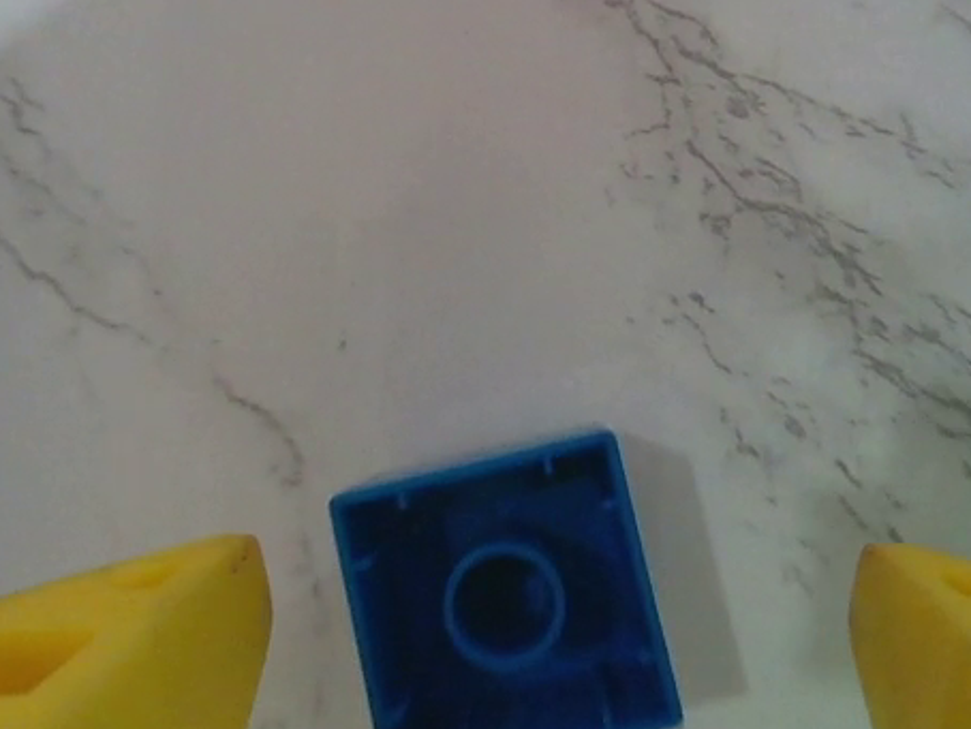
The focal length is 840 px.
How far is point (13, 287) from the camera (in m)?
0.12
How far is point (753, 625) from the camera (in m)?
0.11
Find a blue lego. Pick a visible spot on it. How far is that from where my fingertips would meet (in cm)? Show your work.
Where the fingertips would meet: pixel (561, 584), depth ≈ 9.3 cm
Blue lego: pixel (510, 642), depth ≈ 9.0 cm
Forward = object depth - fingertip depth = 9.0 - 9.3 = -0.3 cm
Right of the fingertips ≈ -0.6 cm
Down from the fingertips ≈ 0.5 cm
Distance = √(forward² + right² + down²) = √((-0.3)² + (-0.6)² + 0.5²) = 0.8 cm
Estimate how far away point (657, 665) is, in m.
0.09
